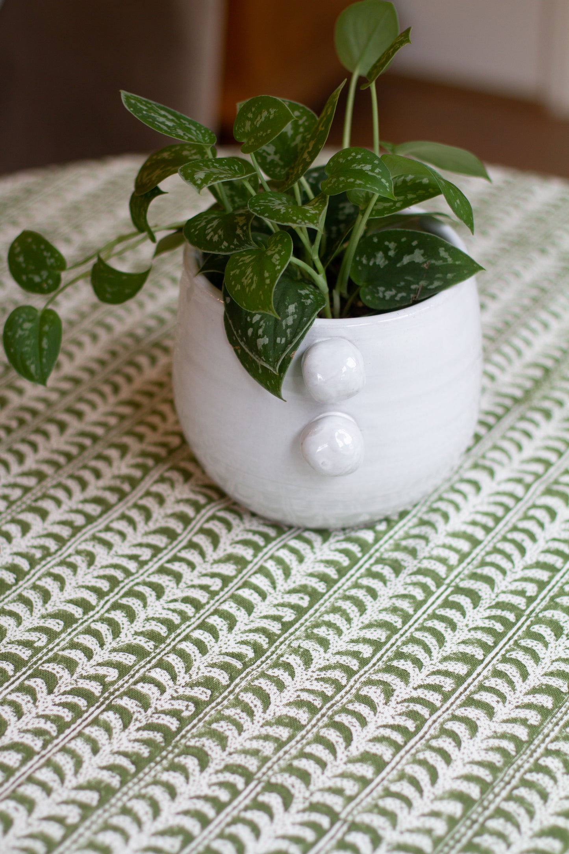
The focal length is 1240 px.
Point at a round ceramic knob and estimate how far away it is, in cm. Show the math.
Position in the image: (332, 444)
Opposite edges: (315, 418), (351, 471)
Apparent span = √((351 − 315)² + (471 − 418)²) = 64 px
Physical span ≈ 2.9 cm
Depth = focal length × physical span ÷ apparent span = 1240 × 2.9 ÷ 64 = 56.2 cm
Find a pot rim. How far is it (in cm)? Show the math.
Position in the image: (352, 321)
Opposite edges: (193, 280), (475, 283)
Apparent span = √((475 − 193)² + (283 − 280)²) = 282 px
Physical span ≈ 12.9 cm
Depth = focal length × physical span ÷ apparent span = 1240 × 12.9 ÷ 282 = 56.7 cm
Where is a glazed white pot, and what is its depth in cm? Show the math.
Position in the image: (332, 426)
Opposite edges: (181, 421), (478, 393)
Apparent span = √((478 − 181)² + (421 − 393)²) = 298 px
Physical span ≈ 14.0 cm
Depth = focal length × physical span ÷ apparent span = 1240 × 14.0 ÷ 298 = 58.3 cm
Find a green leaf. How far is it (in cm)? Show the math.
Position in the image: (406, 268)
Opposite edges: (350, 273), (474, 261)
Apparent span = √((474 − 350)² + (273 − 261)²) = 125 px
Physical span ≈ 5.8 cm
Depth = focal length × physical span ÷ apparent span = 1240 × 5.8 ÷ 125 = 57.5 cm
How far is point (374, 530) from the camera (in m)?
0.634
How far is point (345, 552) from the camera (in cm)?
62.0
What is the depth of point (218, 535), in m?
0.630
